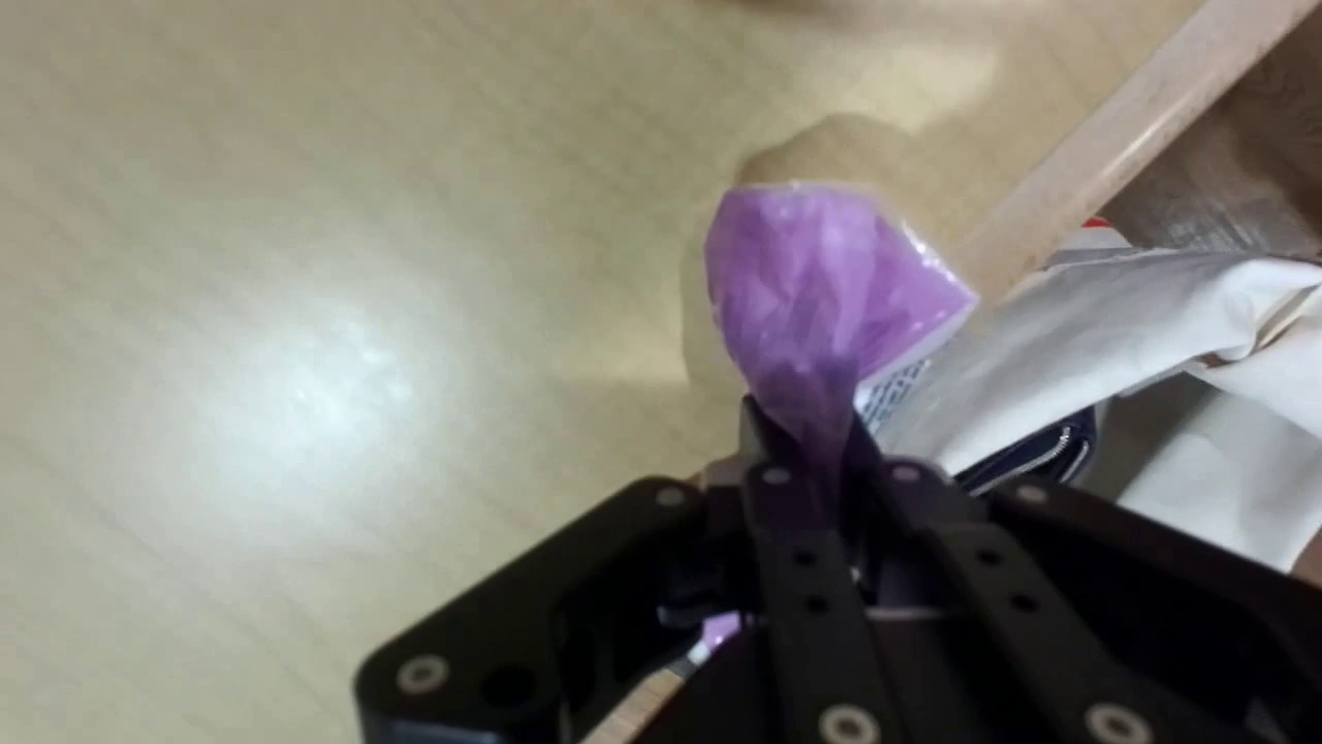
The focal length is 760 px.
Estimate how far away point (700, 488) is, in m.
0.130
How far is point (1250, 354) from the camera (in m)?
0.297
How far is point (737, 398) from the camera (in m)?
0.192
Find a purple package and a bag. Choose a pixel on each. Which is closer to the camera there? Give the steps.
Purple package: at (800, 273), depth ≈ 14.4 cm
Bag: at (1126, 314), depth ≈ 28.4 cm
Comparison: 14.4 < 28.4
Closer: purple package
